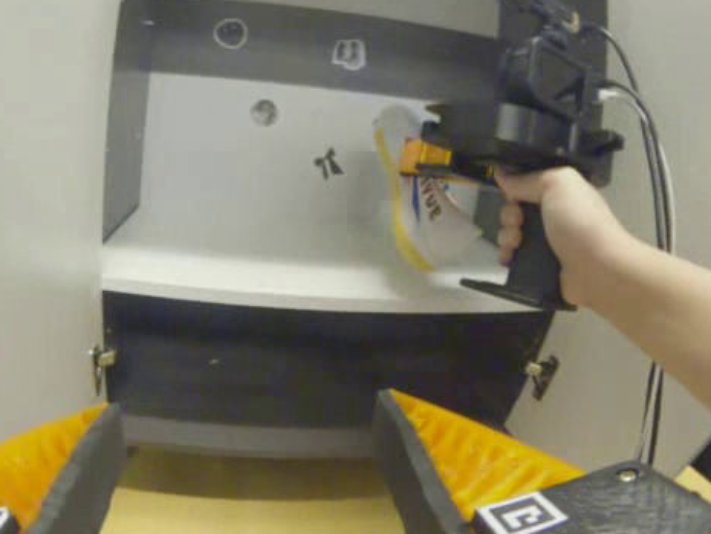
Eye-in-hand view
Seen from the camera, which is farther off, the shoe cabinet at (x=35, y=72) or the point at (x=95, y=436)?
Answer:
shoe cabinet at (x=35, y=72)
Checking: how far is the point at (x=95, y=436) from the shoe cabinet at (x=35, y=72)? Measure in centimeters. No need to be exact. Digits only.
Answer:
24
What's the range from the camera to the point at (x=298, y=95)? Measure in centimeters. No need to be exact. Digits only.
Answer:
66
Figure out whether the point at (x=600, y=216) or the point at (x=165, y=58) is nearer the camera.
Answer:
point at (x=600, y=216)
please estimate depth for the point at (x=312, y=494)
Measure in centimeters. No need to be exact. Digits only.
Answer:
58
